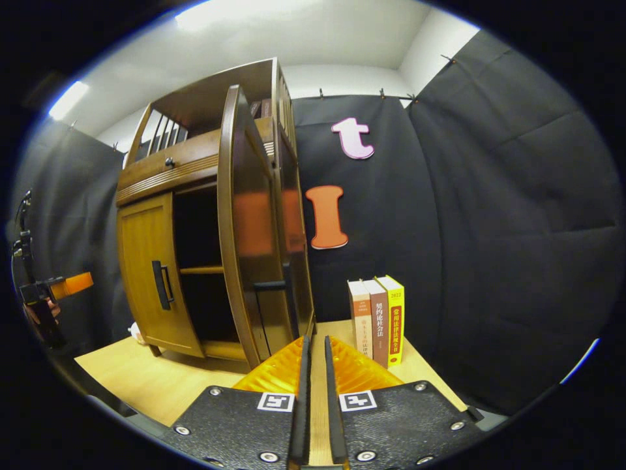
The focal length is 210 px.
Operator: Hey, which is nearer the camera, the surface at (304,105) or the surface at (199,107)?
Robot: the surface at (199,107)
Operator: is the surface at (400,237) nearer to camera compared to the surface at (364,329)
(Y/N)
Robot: N
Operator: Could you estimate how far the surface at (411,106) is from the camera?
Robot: 952 millimetres
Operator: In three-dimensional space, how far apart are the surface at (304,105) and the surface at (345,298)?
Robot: 1238 millimetres
